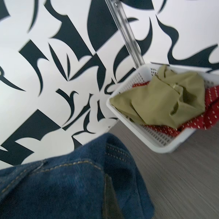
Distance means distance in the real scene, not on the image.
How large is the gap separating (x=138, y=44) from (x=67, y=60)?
0.310 m

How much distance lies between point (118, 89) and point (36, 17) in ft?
1.270

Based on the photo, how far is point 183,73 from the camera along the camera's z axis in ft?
1.372

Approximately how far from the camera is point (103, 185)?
7.8 centimetres

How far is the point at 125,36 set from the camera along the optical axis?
523 mm

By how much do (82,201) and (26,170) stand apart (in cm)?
5.2

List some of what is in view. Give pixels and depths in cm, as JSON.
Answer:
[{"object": "white perforated basket", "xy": [151, 145], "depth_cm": 34.2}, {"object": "olive-green skirt", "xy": [160, 102], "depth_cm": 42.1}, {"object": "red dotted skirt", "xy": [217, 106], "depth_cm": 30.7}]

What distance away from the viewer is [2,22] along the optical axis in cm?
34.3

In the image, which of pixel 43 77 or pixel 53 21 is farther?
pixel 43 77

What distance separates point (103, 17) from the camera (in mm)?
470

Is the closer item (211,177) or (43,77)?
(211,177)

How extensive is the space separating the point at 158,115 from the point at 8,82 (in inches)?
20.56

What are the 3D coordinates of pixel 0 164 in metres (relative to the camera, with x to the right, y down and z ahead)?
(-0.472, 0.221, 0.493)

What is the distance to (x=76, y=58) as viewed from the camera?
0.480 metres

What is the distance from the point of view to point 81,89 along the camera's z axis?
535 mm

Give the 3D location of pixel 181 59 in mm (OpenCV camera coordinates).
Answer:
(233, -153, 419)

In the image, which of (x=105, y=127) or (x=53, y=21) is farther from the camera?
(x=105, y=127)

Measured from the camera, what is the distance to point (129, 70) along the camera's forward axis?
24.12 inches
